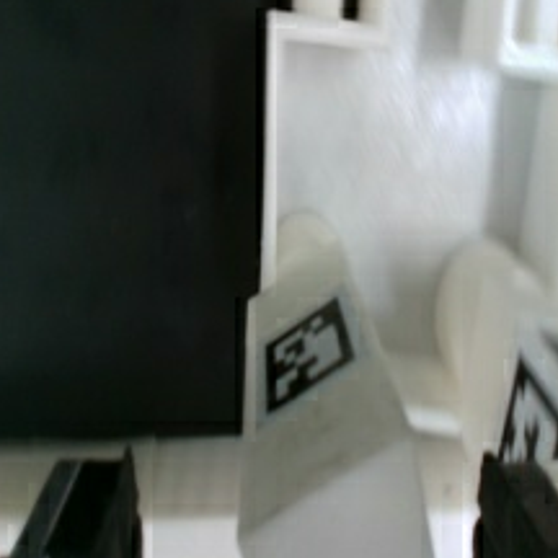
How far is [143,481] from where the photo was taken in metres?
0.156

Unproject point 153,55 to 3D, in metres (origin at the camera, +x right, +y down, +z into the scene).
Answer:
(-0.044, -0.044, 0.142)

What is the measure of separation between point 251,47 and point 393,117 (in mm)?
52

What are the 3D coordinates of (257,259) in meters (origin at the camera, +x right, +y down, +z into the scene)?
(-0.008, -0.004, 0.157)

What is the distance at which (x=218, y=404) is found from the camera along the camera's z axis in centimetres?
16.9

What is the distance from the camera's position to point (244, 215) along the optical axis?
0.154m

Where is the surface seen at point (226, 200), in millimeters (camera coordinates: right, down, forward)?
(-20, -17, 152)

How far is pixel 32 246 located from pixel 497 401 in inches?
6.52

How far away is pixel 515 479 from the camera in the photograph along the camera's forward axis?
7.5cm

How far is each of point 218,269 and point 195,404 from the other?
0.035 m

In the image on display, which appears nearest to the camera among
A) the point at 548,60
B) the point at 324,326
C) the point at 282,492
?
the point at 282,492

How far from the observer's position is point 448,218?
154mm

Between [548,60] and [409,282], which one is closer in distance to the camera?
[548,60]

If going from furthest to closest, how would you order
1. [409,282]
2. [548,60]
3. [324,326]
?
[409,282]
[548,60]
[324,326]

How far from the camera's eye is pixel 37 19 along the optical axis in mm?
139

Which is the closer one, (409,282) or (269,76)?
(269,76)

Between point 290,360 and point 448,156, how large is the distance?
0.283ft

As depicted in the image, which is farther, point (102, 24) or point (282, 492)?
point (102, 24)

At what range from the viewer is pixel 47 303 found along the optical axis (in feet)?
0.520

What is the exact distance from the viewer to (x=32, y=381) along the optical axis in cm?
16.4

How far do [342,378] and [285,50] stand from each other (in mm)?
80

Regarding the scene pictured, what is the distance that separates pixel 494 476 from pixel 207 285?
10.8 centimetres

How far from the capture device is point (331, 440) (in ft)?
0.249
